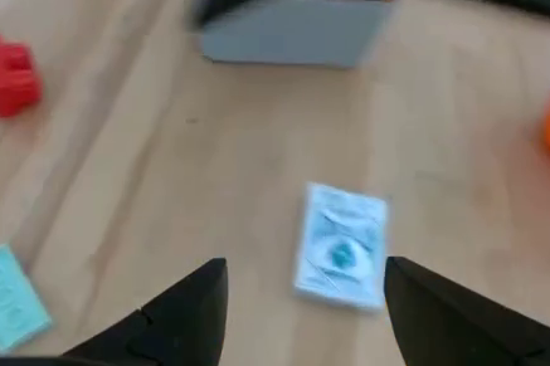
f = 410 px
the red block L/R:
left
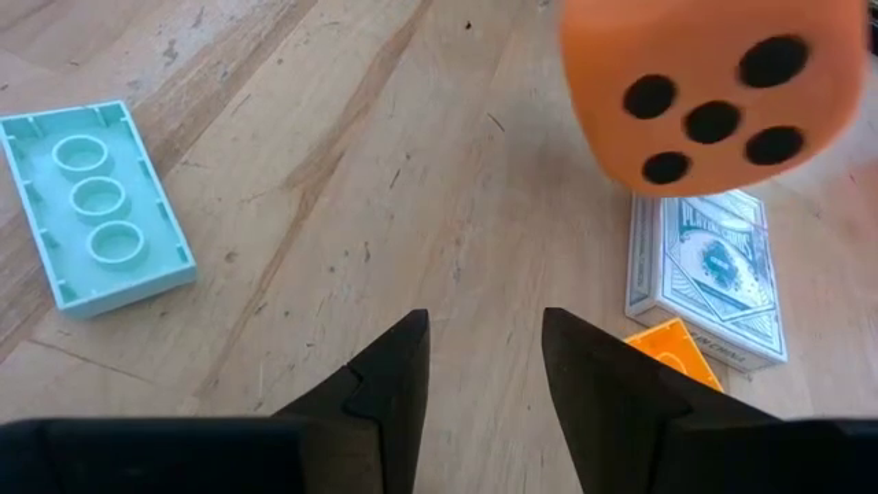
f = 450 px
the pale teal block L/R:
left
